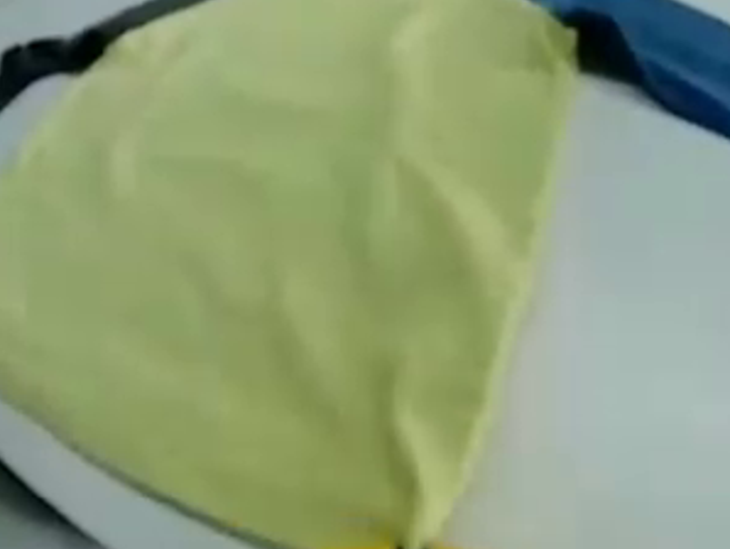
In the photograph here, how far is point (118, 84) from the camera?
0.328 meters

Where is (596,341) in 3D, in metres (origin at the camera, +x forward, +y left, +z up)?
(0.149, -0.073, -0.021)

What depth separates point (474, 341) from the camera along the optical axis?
0.153m

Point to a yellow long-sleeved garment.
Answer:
(270, 241)

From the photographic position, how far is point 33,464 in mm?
166

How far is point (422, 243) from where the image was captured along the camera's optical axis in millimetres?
180

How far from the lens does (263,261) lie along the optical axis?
0.636 feet

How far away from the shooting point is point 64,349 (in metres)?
0.194

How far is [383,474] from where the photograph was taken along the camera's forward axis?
0.448 feet

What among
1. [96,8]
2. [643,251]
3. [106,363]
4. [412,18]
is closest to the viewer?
[643,251]

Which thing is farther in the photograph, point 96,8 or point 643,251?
point 96,8

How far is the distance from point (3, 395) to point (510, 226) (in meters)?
0.230

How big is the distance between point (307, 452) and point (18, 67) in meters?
0.502

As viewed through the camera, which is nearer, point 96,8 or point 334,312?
point 334,312

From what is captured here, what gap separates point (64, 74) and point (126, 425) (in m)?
0.377

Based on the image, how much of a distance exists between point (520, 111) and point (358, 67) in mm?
94

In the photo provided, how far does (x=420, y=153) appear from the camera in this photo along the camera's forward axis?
8.18 inches

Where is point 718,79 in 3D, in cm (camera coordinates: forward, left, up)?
(20.8, -18.2, 10.6)
